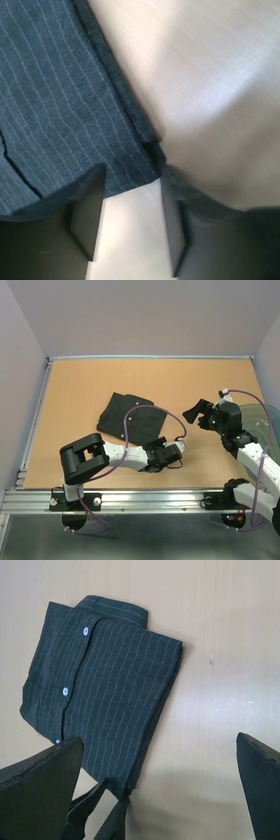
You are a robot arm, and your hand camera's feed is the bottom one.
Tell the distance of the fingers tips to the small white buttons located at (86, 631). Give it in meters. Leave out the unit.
0.264
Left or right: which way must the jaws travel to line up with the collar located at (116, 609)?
left
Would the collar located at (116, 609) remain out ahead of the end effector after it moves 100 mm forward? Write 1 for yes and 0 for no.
1
